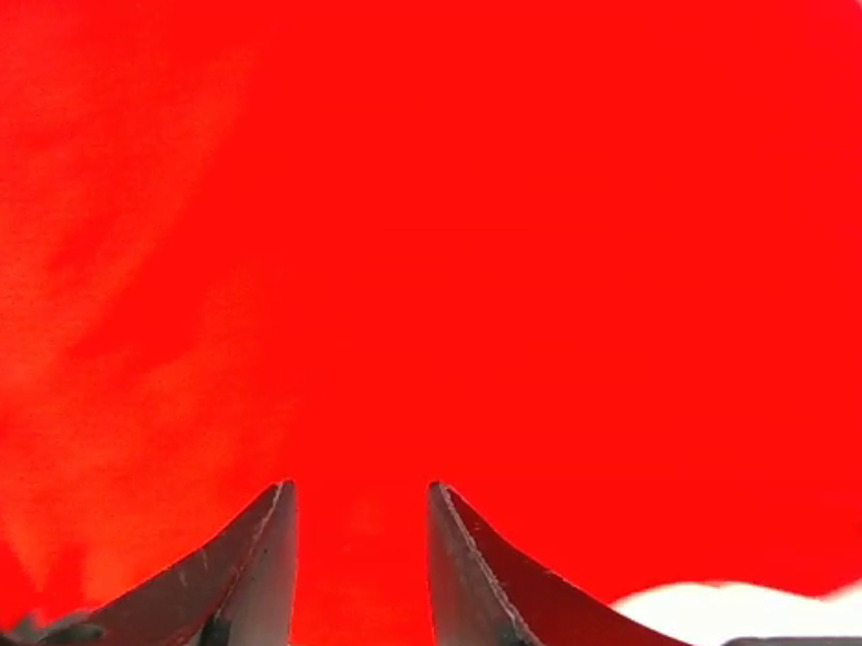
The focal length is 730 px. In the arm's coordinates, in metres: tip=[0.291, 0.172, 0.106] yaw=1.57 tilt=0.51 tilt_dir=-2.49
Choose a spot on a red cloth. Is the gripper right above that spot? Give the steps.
Red cloth: pixel (565, 239)
Going straight down, the gripper lands at: (458, 339)
Error right in the image ~ 0.029 m
Error up in the image ~ 0.035 m
Image right, in the arm's axes = (cos(yaw), sin(yaw)) = (cos(1.57), sin(1.57)) = (0.001, 1.000)
Image up, in the arm's axes = (-sin(yaw), cos(yaw)) = (-1.000, 0.001)
Move = error right * image right + error up * image up = 0.029 * (0.001, 1.000) + 0.035 * (-1.000, 0.001) = (-0.035, 0.029) m
New position = tip + move = (0.291, 0.172) + (-0.035, 0.029) = (0.256, 0.201) m
Distance to move = sqrt((-0.035)**2 + 0.029**2) = 0.045 m
Lined up (within 0.02 m)? 0.045 >= 0.02, so no
